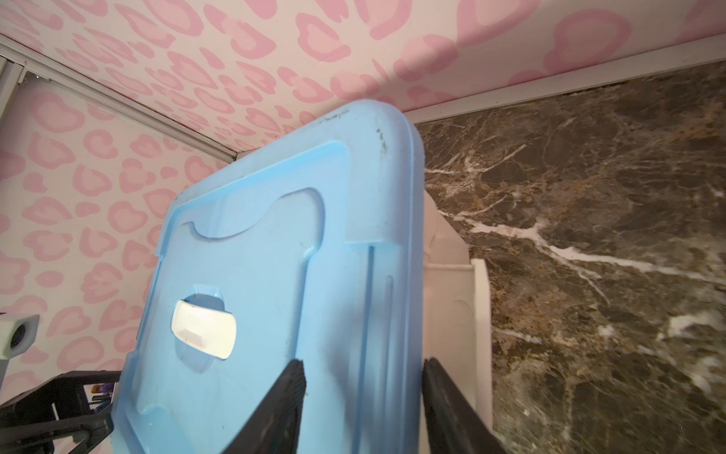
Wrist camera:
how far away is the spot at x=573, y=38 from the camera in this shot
0.221 meters.
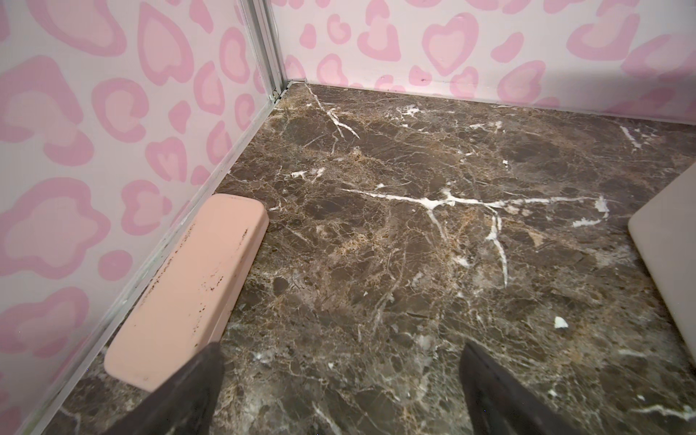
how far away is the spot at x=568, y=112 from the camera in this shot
0.335 meters.
